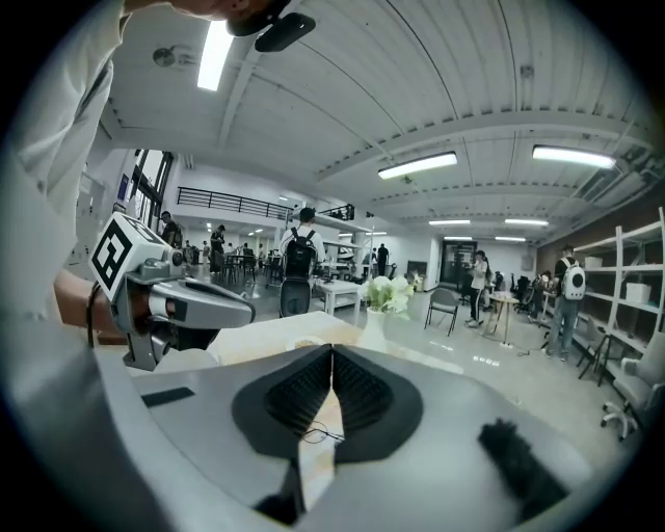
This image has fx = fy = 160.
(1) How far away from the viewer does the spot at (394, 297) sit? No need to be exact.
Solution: approx. 38cm
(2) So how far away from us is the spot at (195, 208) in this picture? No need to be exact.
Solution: approx. 392cm
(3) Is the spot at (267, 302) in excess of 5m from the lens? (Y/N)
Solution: N
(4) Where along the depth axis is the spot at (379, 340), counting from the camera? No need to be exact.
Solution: approx. 42cm
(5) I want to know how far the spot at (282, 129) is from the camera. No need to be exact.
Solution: approx. 171cm
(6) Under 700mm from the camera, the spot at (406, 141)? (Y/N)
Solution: N
